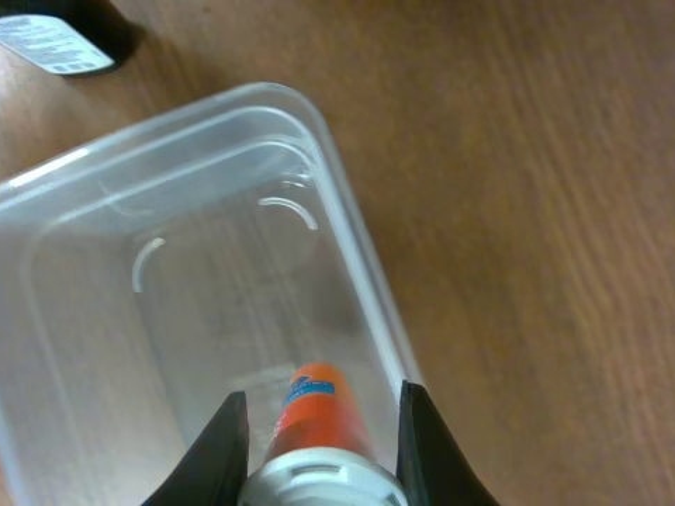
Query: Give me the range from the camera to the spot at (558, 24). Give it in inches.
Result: That's 9.3 in.
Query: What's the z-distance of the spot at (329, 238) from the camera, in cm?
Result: Maybe 23.5 cm.
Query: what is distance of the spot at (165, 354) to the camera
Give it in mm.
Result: Approximately 234 mm.
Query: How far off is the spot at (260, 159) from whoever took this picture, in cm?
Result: About 17.6 cm.
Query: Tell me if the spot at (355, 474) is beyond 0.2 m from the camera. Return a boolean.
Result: False
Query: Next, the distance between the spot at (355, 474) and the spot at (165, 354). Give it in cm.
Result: ~19.0 cm
